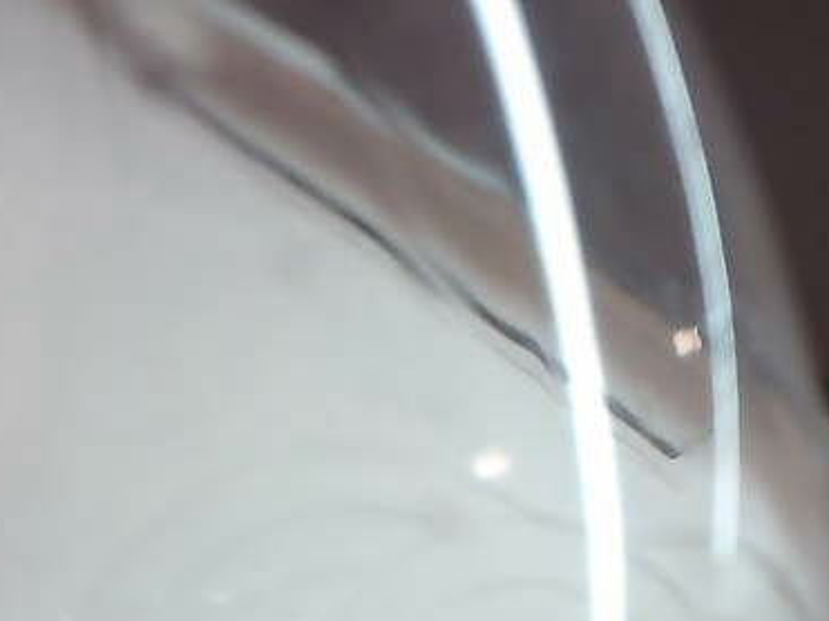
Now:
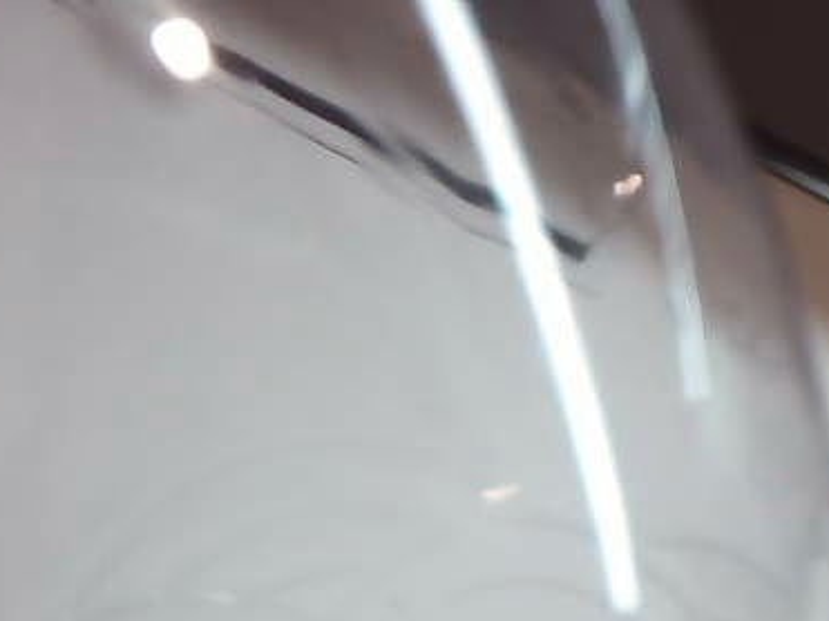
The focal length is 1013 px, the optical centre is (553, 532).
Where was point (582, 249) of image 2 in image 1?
[675, 453]
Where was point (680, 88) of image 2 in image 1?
[779, 349]
